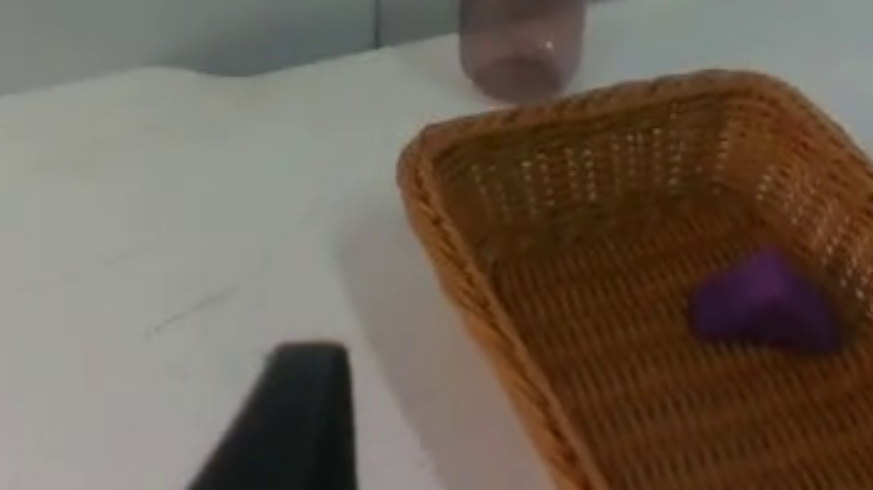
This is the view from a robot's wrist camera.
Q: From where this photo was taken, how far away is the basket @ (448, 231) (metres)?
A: 0.610 metres
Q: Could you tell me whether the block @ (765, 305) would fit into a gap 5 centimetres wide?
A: yep
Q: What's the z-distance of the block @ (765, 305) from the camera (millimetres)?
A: 620 millimetres
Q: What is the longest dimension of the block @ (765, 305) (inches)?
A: 2.2 inches
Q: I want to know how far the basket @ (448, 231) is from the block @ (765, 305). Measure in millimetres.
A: 133 millimetres
